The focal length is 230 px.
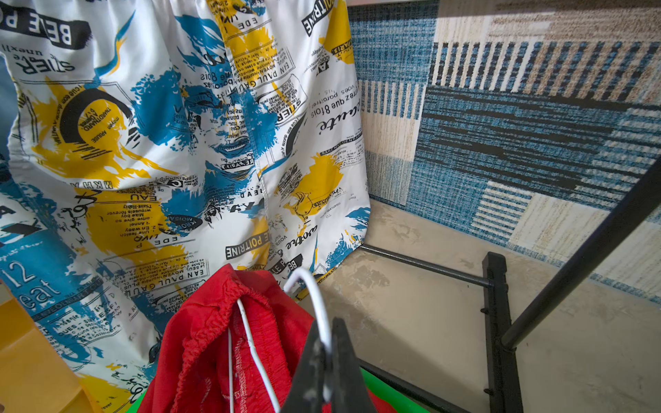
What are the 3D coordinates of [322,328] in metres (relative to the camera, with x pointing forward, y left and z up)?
(0.085, 0.001, -0.043)

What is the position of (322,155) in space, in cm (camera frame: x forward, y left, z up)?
(40.4, 0.8, 7.9)

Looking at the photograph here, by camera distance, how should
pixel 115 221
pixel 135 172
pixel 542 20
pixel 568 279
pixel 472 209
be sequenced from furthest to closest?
pixel 472 209
pixel 542 20
pixel 115 221
pixel 135 172
pixel 568 279

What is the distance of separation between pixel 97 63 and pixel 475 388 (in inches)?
20.11

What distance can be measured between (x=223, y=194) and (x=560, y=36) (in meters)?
0.490

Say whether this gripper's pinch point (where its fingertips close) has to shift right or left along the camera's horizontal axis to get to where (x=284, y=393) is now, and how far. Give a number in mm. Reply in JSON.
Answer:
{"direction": "left", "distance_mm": 41}

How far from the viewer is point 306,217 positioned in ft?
1.490

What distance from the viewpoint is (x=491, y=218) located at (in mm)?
459

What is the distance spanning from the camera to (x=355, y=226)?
0.471m

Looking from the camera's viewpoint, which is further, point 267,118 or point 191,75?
point 267,118

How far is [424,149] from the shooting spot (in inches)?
18.72

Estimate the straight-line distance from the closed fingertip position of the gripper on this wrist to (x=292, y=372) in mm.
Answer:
186

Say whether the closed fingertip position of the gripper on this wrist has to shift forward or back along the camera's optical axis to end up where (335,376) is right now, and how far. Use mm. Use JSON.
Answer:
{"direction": "back", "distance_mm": 27}

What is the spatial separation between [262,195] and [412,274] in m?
0.288

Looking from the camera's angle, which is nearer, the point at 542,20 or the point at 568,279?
the point at 568,279

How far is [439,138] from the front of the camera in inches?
17.66

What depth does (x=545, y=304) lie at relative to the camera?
0.236 metres

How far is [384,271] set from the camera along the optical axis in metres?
0.424

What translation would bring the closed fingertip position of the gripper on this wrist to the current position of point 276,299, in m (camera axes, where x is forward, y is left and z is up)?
(0.190, 0.062, -0.058)

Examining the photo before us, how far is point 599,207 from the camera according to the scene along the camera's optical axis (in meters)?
0.354

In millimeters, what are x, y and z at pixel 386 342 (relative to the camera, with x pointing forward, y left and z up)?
(336, -86, -186)

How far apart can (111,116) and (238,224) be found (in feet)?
0.601

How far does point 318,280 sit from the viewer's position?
42.0cm

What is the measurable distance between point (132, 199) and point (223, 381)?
0.214 meters

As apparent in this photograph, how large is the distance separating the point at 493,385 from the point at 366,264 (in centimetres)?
22.6

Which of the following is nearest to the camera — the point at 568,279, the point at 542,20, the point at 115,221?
the point at 568,279

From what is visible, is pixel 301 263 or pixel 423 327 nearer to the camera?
pixel 423 327
